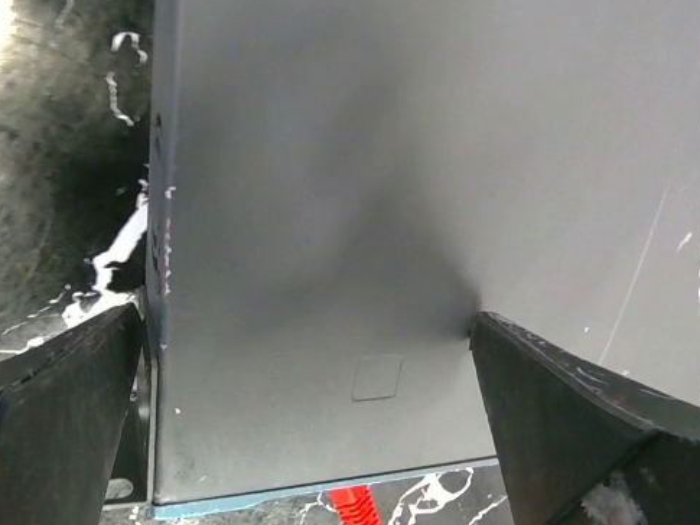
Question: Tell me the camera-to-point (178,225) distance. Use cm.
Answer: roughly 11.5 centimeters

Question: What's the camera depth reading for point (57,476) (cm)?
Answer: roughly 9.8 centimeters

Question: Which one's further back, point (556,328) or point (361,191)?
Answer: point (556,328)

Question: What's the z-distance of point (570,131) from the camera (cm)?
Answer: roughly 14.6 centimeters

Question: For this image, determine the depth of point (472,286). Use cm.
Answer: roughly 15.1 centimeters

